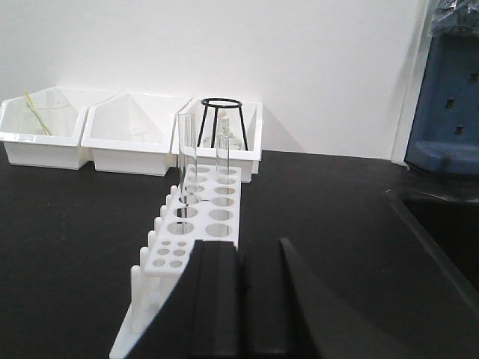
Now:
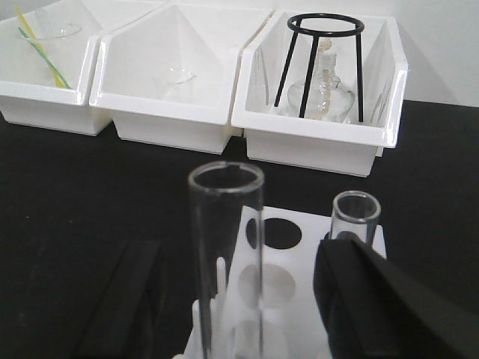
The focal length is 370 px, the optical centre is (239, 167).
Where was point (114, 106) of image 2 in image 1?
[97, 145]
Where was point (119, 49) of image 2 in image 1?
[99, 115]
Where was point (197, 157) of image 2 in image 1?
[150, 178]
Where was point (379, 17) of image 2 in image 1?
[254, 102]
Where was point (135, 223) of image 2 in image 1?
[117, 204]
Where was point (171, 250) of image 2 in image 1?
[142, 213]
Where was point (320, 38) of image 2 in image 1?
[219, 109]
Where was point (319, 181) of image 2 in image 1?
hidden
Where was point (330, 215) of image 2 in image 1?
hidden
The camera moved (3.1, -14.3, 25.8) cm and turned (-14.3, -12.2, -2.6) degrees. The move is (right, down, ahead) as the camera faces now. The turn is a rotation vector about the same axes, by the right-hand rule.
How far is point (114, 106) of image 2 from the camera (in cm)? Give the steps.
In image 1: (97, 145)
Lens distortion: small
With the camera's turn undone = (97, 145) rotated by (14.3, 12.2, 2.6) degrees = (181, 48)
Disparity in x = 181 − 114 = 67 px
Pixels from centre = 181 − 239 = -58 px
Depth = (focal length × move right − pixels from centre × move ahead) ÷ disparity = (370 × 3.1 − (-58) × 25.8) ÷ 67 = (1147 − (-1496.4)) ÷ 67 = 2643.4 ÷ 67 = 39.5 cm
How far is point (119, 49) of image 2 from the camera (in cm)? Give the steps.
In image 1: (99, 115)
Lens distortion: small
With the camera's turn undone = (99, 115) rotated by (14.3, 12.2, 2.6) degrees = (182, 16)
Disparity in x = 182 − 119 = 63 px
Pixels from centre = 182 − 239 = -57 px
Depth = (focal length × move right − pixels from centre × move ahead) ÷ disparity = (370 × 3.1 − (-57) × 25.8) ÷ 63 = (1147 − (-1470.6)) ÷ 63 = 2617.6 ÷ 63 = 41.5 cm
